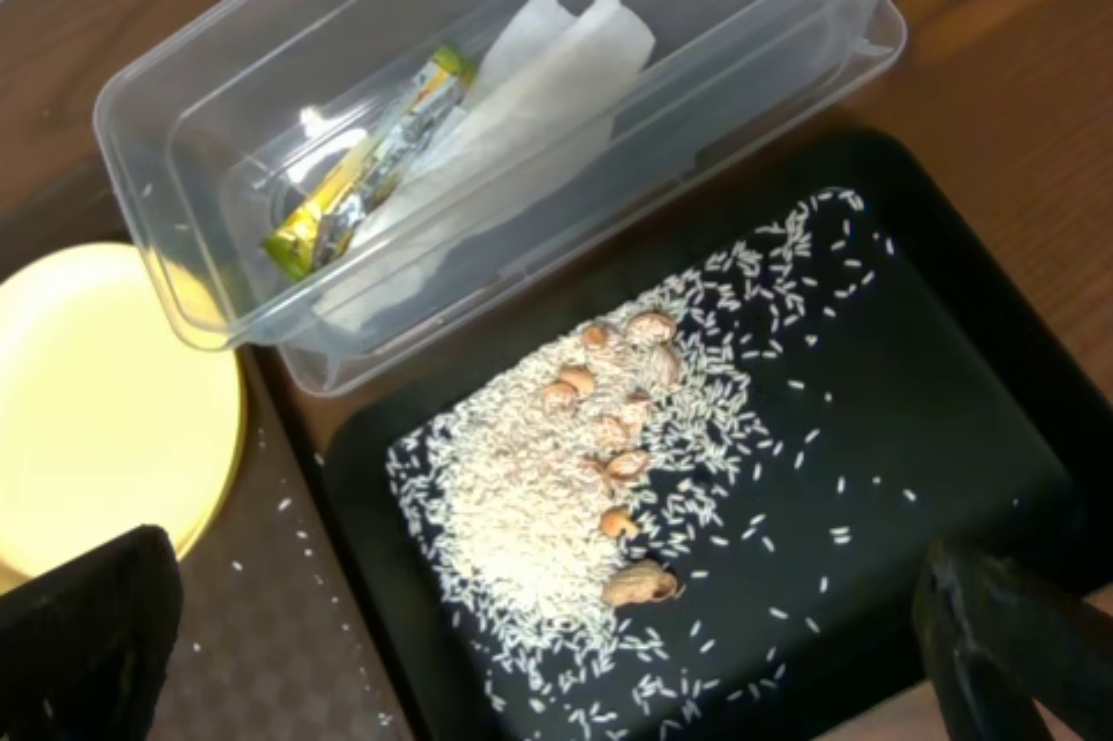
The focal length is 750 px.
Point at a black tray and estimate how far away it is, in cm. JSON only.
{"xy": [961, 418], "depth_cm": 29.8}
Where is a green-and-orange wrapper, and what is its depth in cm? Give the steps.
Location: (361, 165)
Edges: (282, 271), (469, 63)
Apparent size = √((469 - 282)² + (271 - 63)²) = 280 px
Physical size ≈ 13.5 cm
Depth = focal length × physical size / apparent size = 750 × 13.5 / 280 = 36.2 cm
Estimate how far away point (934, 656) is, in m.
0.092
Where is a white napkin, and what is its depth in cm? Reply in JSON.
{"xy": [525, 81], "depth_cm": 34.4}
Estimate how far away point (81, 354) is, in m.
0.393
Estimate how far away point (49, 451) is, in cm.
38.4
